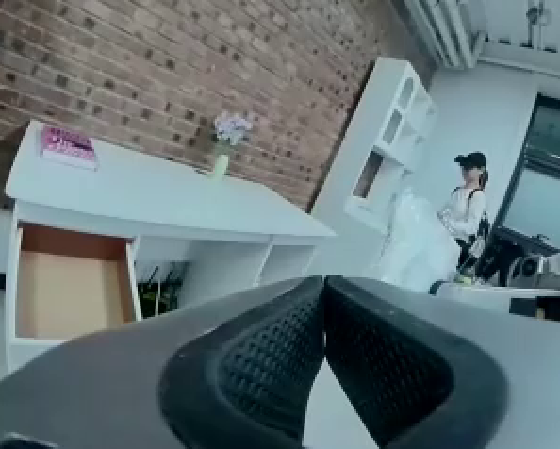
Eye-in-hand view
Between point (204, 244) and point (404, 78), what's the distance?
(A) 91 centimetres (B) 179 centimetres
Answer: B
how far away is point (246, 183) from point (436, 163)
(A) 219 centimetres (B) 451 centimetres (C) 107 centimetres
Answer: A
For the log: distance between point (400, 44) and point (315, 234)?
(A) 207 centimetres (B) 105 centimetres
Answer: A
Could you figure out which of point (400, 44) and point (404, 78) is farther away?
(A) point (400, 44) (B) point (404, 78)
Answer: A
